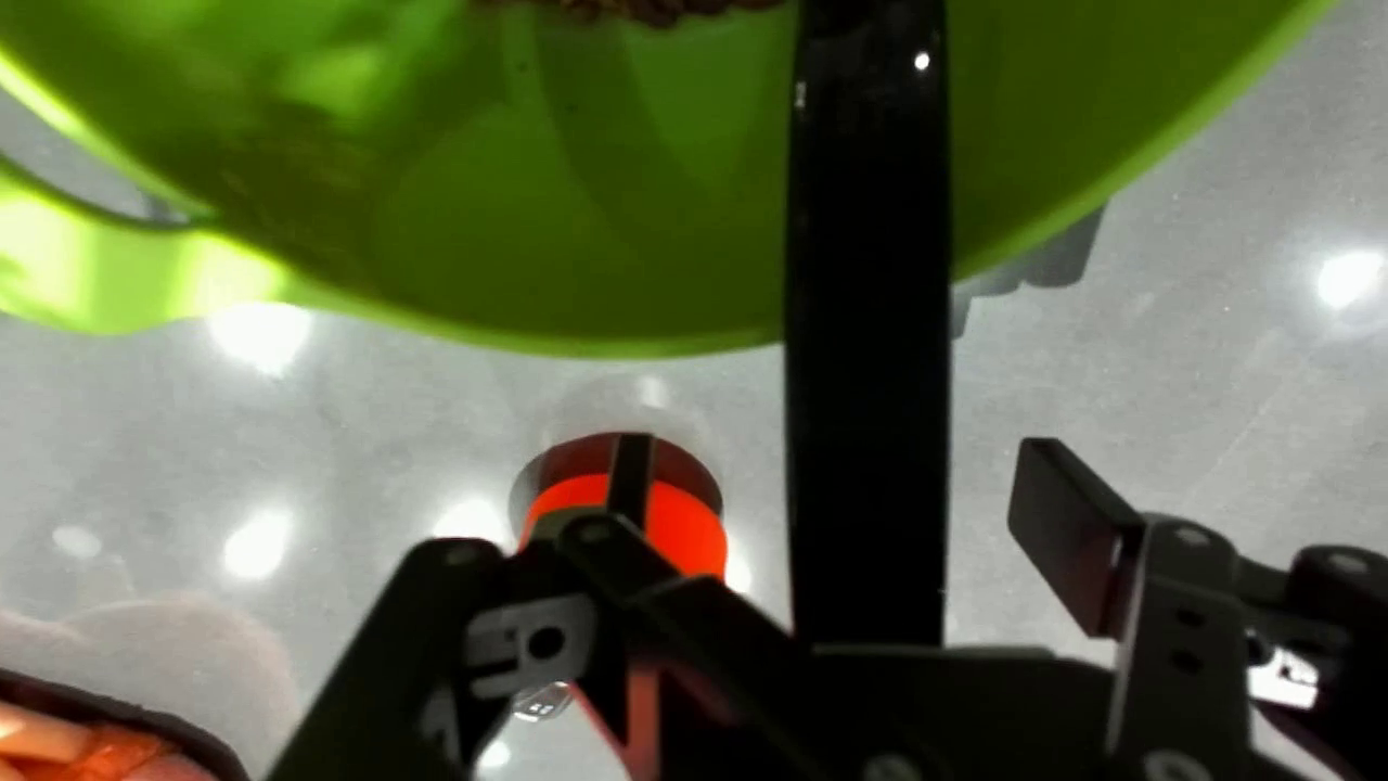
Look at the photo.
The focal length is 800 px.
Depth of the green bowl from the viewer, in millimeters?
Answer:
146 millimeters
